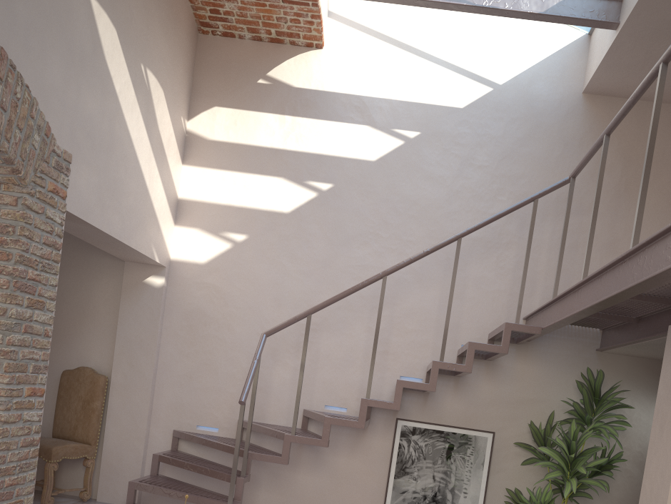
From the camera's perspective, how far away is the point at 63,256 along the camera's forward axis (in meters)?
6.39

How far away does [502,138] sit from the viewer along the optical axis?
6231mm

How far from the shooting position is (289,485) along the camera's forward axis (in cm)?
573

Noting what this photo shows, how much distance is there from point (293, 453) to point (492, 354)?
2024mm

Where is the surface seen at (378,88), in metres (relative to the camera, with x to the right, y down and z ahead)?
(0.40, -1.41, 6.44)

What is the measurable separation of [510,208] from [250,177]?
2.46 meters

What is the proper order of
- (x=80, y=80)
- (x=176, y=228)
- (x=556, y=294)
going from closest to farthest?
(x=80, y=80)
(x=556, y=294)
(x=176, y=228)

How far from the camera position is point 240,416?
15.1ft

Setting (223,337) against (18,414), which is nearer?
(18,414)

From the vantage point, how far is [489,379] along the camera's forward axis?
5.77 metres

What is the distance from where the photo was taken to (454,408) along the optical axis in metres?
5.74

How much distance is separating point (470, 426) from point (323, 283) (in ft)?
6.18

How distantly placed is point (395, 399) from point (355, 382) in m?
1.00

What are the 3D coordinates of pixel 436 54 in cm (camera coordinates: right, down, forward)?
(91, -170, 645)

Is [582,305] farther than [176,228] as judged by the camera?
No

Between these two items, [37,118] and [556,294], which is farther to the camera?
[556,294]

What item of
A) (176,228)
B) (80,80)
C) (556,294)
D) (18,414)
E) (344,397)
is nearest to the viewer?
(18,414)

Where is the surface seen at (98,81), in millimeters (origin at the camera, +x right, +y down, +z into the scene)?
(-1561, -1075, 4841)

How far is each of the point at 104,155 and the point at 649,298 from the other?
12.5ft

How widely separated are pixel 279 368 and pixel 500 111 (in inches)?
120

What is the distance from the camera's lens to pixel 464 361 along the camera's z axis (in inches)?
229

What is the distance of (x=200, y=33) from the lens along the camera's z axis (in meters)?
6.70

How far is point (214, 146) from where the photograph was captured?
6.47 meters
